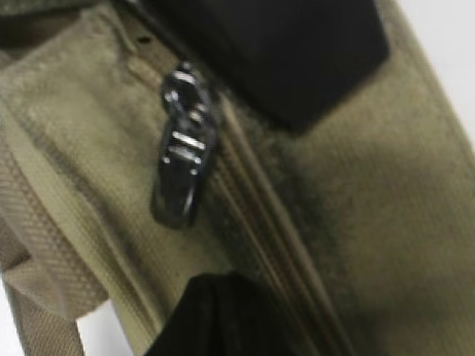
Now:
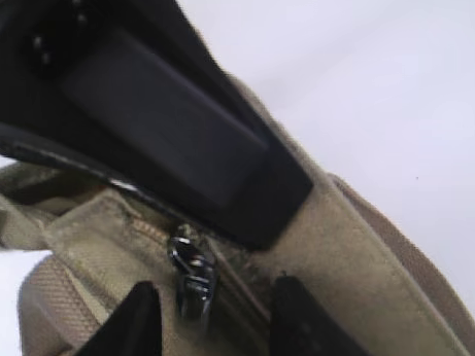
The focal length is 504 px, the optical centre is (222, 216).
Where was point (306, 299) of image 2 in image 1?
on the gripper
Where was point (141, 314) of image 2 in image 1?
on the gripper
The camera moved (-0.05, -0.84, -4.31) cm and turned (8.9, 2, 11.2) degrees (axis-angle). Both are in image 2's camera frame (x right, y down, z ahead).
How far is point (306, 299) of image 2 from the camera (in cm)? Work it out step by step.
Match in image 1: it moves with the camera, so can't triangulate
Depth by eye: about 10.4 cm
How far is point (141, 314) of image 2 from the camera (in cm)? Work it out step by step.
Match in image 1: it moves with the camera, so can't triangulate
Depth by eye: about 9.9 cm
